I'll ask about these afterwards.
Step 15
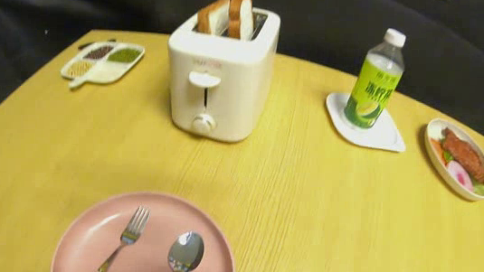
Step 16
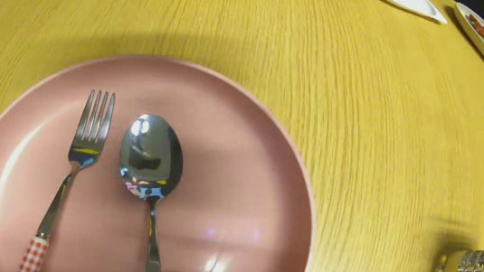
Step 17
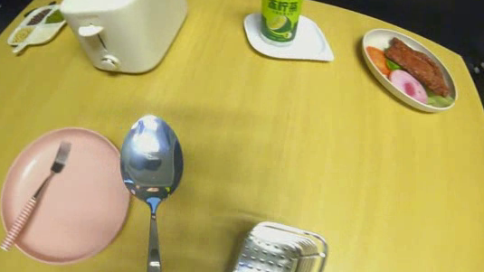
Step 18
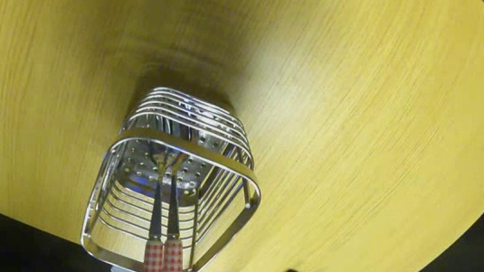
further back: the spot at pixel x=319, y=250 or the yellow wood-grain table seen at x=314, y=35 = The spot at pixel x=319, y=250.
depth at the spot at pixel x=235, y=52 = 0.19 m.
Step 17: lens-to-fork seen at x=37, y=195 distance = 0.33 m.
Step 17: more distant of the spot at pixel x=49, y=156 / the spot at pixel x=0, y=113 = The spot at pixel x=0, y=113.
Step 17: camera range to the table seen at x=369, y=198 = 0.36 m.
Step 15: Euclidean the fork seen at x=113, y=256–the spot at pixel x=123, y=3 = 0.72 m.
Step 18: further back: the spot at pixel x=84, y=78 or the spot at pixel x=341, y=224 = The spot at pixel x=341, y=224.
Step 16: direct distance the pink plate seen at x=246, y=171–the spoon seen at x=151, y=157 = 0.06 m.
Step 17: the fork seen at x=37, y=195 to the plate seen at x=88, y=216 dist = 0.09 m.
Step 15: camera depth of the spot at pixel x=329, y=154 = 0.45 m.
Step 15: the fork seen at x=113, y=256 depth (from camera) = 0.28 m.
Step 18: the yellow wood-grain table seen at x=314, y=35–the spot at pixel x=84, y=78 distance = 0.16 m.
